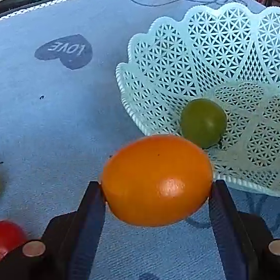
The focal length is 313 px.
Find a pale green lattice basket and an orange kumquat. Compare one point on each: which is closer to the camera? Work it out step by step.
Pale green lattice basket: pixel (261, 39), depth: about 29.3 cm
Orange kumquat: pixel (157, 180), depth: about 10.5 cm
Depths: 10.5 < 29.3
Closer to the camera: orange kumquat
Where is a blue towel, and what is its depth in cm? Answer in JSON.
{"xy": [7, 99], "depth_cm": 27.6}
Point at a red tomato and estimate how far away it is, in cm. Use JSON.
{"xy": [3, 239], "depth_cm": 15.6}
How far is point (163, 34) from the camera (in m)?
0.273
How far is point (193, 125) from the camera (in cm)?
21.5
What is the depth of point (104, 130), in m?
0.249
